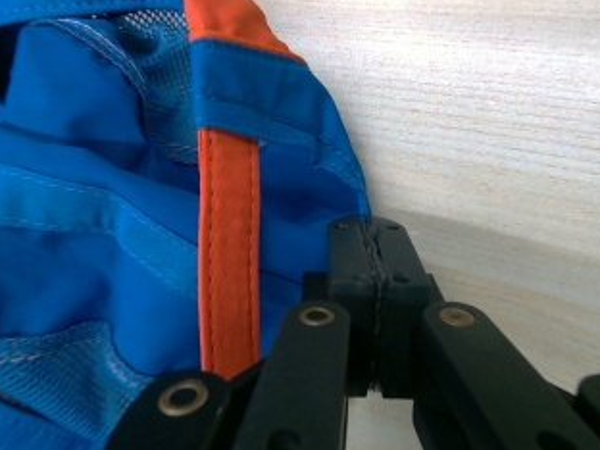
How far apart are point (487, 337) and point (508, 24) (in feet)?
0.294

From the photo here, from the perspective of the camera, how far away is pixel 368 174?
0.110 m

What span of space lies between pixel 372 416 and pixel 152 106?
0.398ft

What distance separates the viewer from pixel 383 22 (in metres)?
0.124

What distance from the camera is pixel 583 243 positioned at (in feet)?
0.322

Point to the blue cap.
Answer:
(64, 231)

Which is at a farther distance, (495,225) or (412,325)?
(495,225)

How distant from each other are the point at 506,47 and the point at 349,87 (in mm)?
45

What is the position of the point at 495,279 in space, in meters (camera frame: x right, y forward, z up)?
(0.051, 0.106, -0.014)

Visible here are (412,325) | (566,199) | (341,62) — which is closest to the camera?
(412,325)

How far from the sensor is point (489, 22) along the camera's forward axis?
0.111 meters

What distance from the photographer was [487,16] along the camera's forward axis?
112mm

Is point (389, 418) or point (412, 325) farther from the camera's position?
point (389, 418)

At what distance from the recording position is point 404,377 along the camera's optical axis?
3.22 inches

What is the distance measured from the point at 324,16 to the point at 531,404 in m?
0.123

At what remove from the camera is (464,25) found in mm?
114

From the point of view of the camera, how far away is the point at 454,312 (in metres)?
0.072

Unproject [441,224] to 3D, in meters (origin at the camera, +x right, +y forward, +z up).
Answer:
(0.039, 0.112, 0.000)
